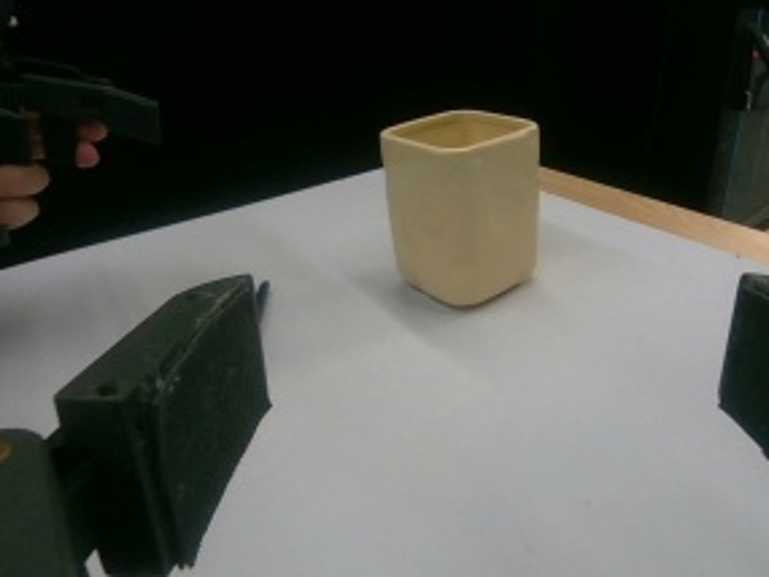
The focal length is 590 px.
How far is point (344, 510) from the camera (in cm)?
25.9
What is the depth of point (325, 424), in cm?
31.0
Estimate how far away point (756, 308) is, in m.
0.082
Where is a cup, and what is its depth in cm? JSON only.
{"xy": [460, 155], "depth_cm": 33.7}
